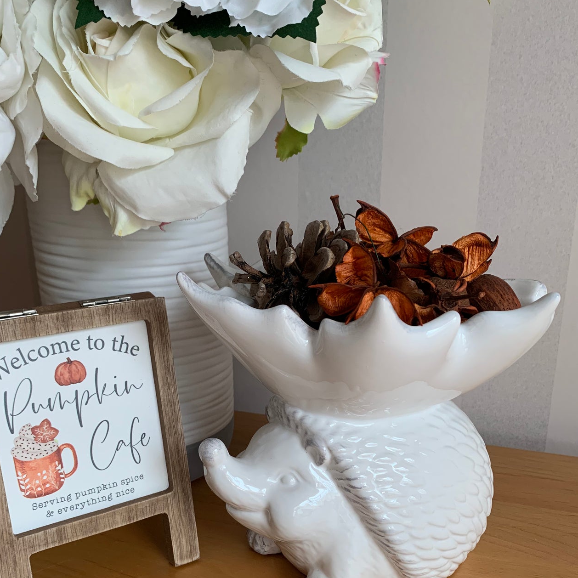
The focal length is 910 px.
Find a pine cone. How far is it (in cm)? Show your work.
Position in the image: (292, 269)
Edges: (252, 296), (343, 233)
Size in pixels = √((343 − 252)² + (296 − 233)²) = 111 px
True size ≈ 5.2 cm
Distance from the camera = focal length × true size ÷ size in pixels = 910 × 5.2 ÷ 111 = 42.6 cm
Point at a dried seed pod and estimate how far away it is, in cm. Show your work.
Position in the image: (492, 294)
Edges: (467, 286), (519, 303)
Size in pixels = √((519 − 467)² + (303 − 286)²) = 55 px
True size ≈ 2.5 cm
Distance from the camera = focal length × true size ÷ size in pixels = 910 × 2.5 ÷ 55 = 41.4 cm
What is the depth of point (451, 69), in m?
0.53
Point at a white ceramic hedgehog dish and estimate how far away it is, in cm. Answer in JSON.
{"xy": [363, 437], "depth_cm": 40.9}
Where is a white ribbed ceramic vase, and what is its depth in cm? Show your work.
Position in the image: (139, 269)
Edges: (41, 144), (232, 421)
Size in pixels = √((232 − 41)² + (421 − 144)²) = 336 px
True size ≈ 17.6 cm
Distance from the camera = focal length × true size ÷ size in pixels = 910 × 17.6 ÷ 336 = 47.7 cm
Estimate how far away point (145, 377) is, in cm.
44.9
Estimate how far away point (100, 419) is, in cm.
43.9
